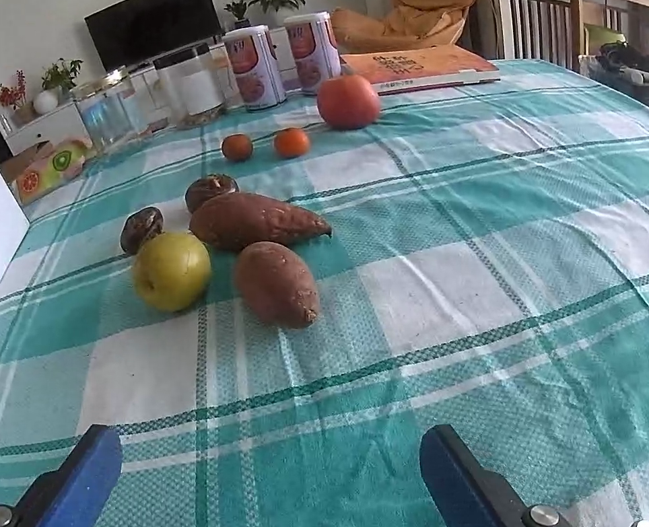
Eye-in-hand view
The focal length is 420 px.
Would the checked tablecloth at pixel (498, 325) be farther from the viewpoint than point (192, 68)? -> Nope.
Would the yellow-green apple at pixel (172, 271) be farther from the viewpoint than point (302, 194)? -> Nope.
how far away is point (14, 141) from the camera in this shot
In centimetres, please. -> ~235.6 centimetres.
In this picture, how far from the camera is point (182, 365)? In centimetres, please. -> ~21.2 centimetres.
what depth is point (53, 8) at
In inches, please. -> ~80.9 inches.
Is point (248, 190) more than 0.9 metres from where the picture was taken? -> Nope.
